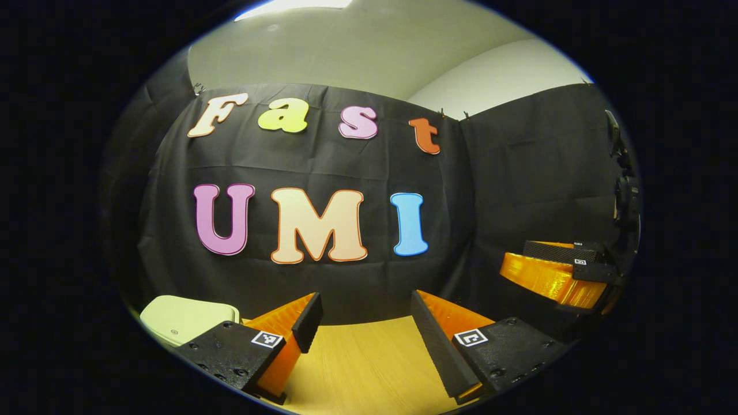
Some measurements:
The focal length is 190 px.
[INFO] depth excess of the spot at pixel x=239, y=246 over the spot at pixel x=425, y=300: 38.6 cm
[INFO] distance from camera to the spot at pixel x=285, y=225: 57.8 cm
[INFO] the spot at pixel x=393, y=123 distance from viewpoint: 79.4 cm
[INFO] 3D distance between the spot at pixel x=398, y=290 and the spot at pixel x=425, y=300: 62.9 cm
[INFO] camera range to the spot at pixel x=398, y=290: 68.3 cm
